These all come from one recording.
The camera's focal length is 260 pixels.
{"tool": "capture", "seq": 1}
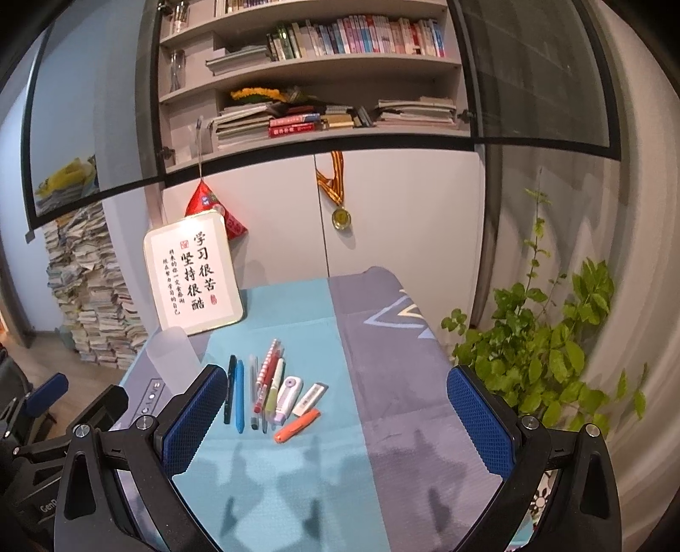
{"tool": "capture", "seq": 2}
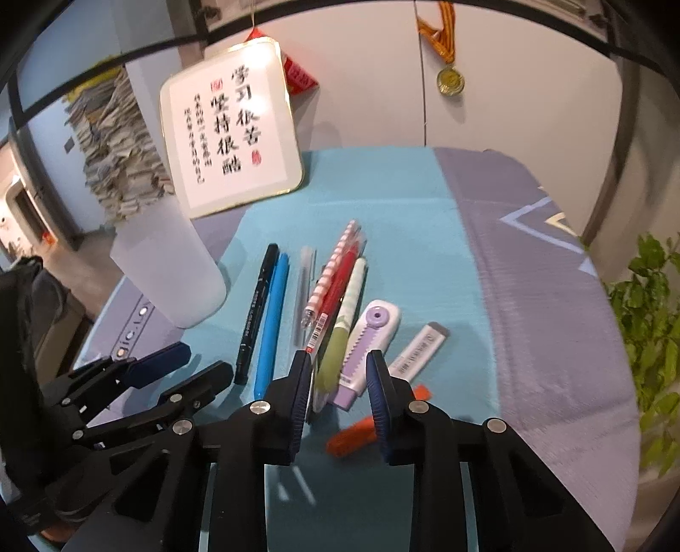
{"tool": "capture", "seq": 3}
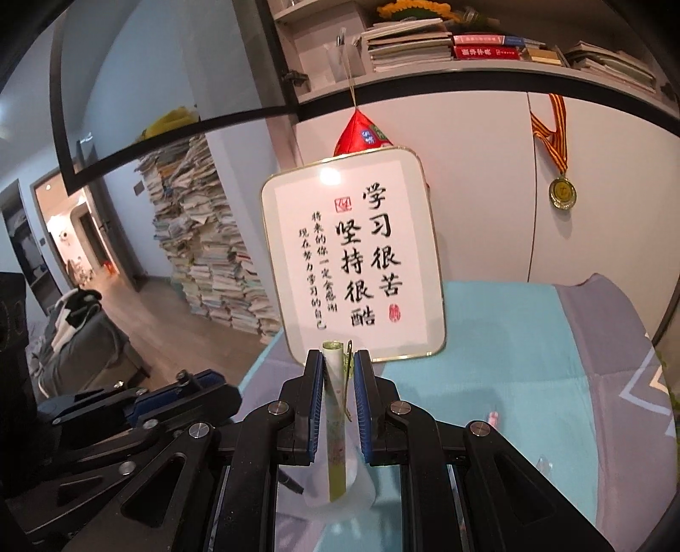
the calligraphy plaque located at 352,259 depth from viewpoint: 0.29m.
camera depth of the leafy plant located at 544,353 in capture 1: 0.46m.
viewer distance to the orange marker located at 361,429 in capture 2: 0.13m.
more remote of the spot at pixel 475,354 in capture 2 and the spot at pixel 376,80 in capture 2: The spot at pixel 376,80 in capture 2.
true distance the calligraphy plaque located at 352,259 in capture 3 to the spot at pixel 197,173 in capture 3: 0.83m.
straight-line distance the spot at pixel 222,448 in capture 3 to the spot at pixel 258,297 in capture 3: 1.03m.
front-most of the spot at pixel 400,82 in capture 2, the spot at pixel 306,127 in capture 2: The spot at pixel 400,82 in capture 2.
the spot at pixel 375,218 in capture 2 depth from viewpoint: 0.26m.
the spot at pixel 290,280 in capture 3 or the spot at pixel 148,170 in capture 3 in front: The spot at pixel 290,280 in capture 3.
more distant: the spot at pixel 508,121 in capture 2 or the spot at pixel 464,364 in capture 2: The spot at pixel 508,121 in capture 2.
